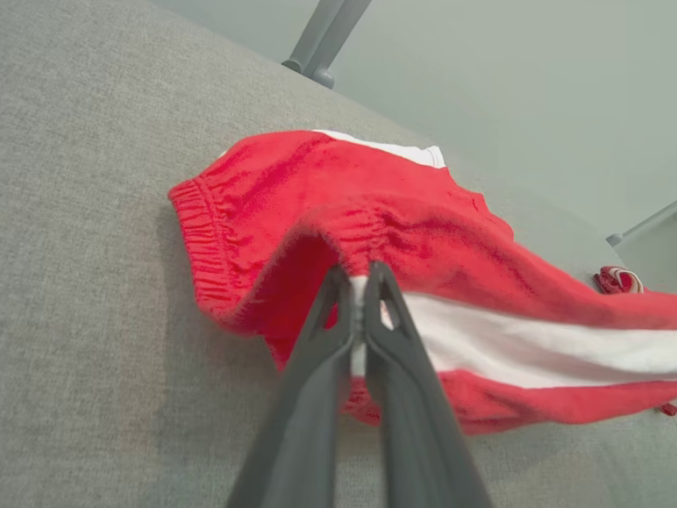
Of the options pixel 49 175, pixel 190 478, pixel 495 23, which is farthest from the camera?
pixel 495 23

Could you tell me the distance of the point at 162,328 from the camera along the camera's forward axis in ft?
0.638

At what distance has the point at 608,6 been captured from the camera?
0.655 meters

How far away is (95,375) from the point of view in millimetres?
171

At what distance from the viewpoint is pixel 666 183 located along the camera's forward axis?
0.989 meters

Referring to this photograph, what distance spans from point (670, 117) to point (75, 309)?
1065mm

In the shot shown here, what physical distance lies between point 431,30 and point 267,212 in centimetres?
58.3

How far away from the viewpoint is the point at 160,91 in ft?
0.905

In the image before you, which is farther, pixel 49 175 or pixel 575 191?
pixel 575 191

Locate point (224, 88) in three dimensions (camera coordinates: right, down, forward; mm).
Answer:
(-85, -124, 317)

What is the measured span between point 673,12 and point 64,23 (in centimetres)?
86.3

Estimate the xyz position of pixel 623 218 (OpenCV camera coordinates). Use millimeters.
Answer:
(743, -94, 1084)

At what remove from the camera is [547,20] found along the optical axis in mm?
670

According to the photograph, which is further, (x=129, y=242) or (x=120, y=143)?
(x=120, y=143)

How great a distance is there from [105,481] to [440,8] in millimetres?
721

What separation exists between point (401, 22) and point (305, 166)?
509 mm

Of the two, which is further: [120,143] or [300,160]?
[300,160]

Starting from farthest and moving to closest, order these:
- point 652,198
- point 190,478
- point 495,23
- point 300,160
point 652,198
point 495,23
point 300,160
point 190,478

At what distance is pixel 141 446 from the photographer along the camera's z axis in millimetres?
168

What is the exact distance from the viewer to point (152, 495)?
0.162 m

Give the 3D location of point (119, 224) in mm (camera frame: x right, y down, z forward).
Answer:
(-107, -15, 210)

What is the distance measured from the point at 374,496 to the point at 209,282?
0.130 m

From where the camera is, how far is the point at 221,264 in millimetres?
207
